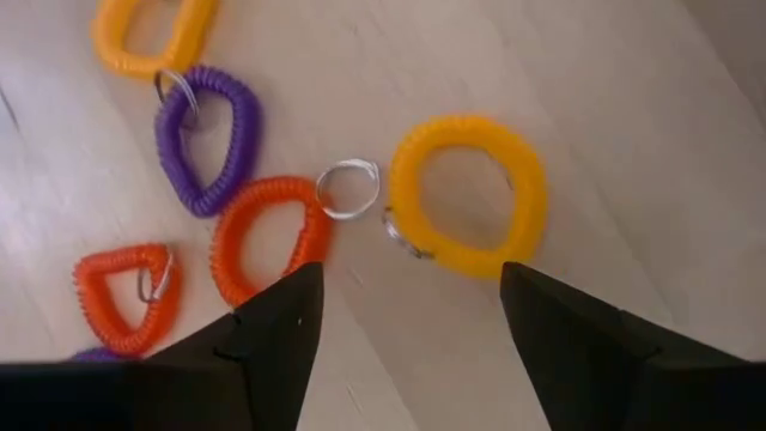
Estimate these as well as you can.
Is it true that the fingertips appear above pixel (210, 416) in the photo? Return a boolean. True
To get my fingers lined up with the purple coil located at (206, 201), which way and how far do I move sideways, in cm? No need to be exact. 8 cm to the left
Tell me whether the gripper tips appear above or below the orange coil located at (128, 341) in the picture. Above
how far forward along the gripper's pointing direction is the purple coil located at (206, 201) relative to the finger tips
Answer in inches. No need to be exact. 2 in
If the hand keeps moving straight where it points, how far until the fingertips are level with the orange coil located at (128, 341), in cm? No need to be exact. 4 cm
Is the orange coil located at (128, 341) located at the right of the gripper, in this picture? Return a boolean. False
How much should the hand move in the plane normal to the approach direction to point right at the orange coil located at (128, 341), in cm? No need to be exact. 12 cm to the left, 5 cm down
